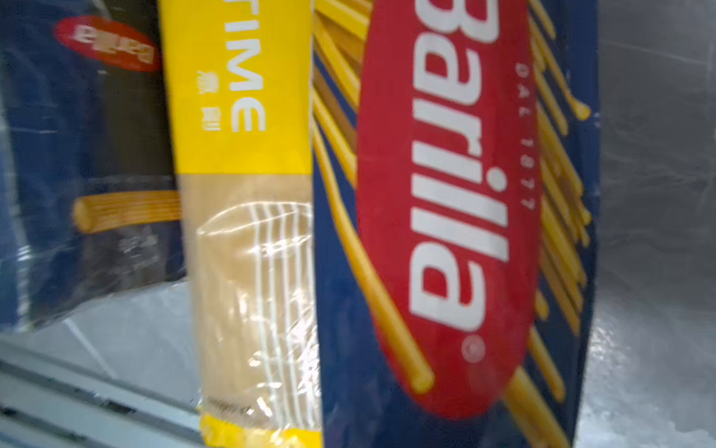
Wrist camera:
extra camera distance the spot at 687,326 compared to the narrow barilla pack @ 449,195: 69 millimetres.
extra camera distance the spot at 652,10 compared to the spot at 519,254: 63 millimetres.
extra camera distance the spot at 711,418 compared to the spot at 335,189: 65 millimetres.
camera range to the spot at 349,224: 68 millimetres.
the spot at 316,269 depth (from camera): 72 millimetres.
the narrow barilla pack @ 449,195 / the spot at 335,189 distance: 20 millimetres.
